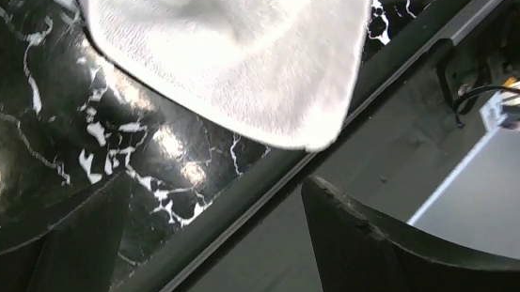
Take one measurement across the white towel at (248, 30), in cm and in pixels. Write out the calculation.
True span ≈ 15.7 cm
Endpoints: (89, 30), (364, 30)
Apparent span = 364 − 89 = 275 px
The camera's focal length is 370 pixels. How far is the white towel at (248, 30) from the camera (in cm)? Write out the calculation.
Depth = focal length × true span / apparent span = 370 × 15.7 / 275 = 21.1 cm
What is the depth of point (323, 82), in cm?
22.4
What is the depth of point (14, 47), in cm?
19.1
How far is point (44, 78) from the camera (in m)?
0.199
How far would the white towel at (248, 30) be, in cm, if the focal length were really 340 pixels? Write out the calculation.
Depth = focal length × true span / apparent span = 340 × 15.7 / 275 = 19.4 cm
